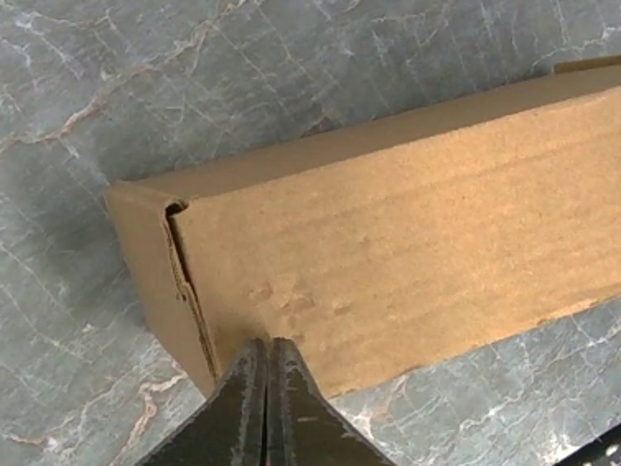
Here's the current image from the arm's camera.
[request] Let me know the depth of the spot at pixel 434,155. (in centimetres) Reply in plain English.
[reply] Looking through the camera, the spot at pixel 434,155 is about 16.1 cm away.
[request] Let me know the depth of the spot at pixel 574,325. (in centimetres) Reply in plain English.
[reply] Looking through the camera, the spot at pixel 574,325 is about 30.3 cm away.
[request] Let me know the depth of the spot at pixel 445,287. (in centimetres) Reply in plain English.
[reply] Looking through the camera, the spot at pixel 445,287 is about 16.0 cm away.
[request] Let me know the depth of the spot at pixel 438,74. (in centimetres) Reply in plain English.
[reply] Looking through the camera, the spot at pixel 438,74 is about 27.1 cm away.
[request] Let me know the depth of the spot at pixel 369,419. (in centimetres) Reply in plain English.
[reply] Looking through the camera, the spot at pixel 369,419 is about 26.8 cm away.
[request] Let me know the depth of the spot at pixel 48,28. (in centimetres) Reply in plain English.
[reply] Looking through the camera, the spot at pixel 48,28 is about 21.7 cm away.
